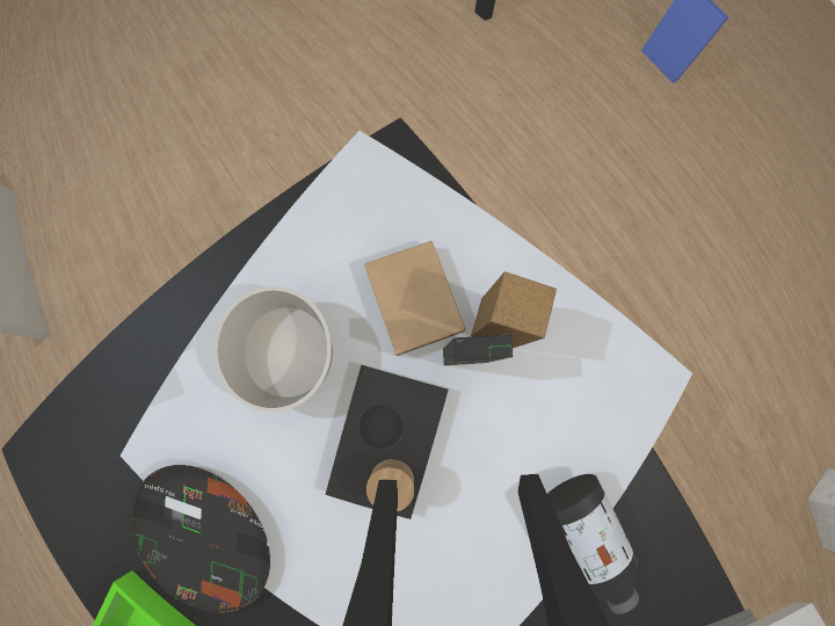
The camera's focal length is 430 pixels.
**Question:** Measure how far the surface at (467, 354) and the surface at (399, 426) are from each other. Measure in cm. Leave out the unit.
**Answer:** 12.0

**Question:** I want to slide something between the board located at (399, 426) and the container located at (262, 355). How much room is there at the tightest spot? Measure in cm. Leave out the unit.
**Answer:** 2.5

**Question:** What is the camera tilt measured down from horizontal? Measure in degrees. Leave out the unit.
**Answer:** 81

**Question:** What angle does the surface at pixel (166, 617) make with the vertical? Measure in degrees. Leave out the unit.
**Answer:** 0

